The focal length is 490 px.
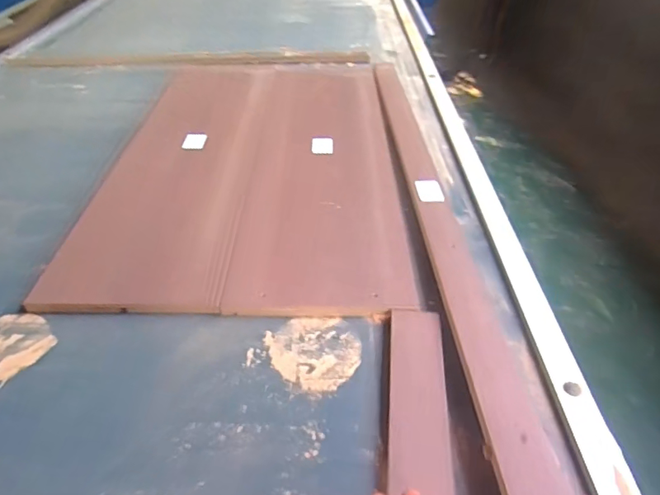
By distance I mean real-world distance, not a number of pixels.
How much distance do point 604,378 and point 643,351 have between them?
0.581 feet

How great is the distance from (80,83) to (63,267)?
85.6 cm

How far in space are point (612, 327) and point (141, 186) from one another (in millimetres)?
1729

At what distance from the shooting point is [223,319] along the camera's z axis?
68.3cm

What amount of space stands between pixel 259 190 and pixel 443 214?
13.38 inches

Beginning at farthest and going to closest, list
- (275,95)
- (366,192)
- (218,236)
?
(275,95) → (366,192) → (218,236)

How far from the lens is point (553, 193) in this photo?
2.392 m

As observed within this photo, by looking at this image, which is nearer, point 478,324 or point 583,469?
point 583,469

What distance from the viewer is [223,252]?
76.3 centimetres

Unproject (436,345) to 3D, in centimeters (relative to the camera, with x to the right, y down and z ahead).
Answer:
(13.5, 12.4, 61.8)

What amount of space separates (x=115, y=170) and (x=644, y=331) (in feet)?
5.915

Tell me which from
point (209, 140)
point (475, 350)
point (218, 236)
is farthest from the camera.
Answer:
point (209, 140)

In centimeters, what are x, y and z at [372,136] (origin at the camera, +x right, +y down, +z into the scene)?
(9.1, -24.0, 105.0)

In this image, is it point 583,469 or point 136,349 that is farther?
point 136,349

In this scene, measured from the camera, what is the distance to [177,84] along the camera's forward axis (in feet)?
4.270

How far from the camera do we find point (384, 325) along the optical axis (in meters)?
0.659

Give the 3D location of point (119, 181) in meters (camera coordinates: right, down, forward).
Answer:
(-0.400, -0.126, 0.910)

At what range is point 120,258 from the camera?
761 mm

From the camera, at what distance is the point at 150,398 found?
0.590m

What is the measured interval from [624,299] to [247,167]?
5.388 feet

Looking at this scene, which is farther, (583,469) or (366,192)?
(366,192)

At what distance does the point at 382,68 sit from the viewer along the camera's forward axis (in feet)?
4.535

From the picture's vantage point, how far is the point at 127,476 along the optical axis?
1.688 ft
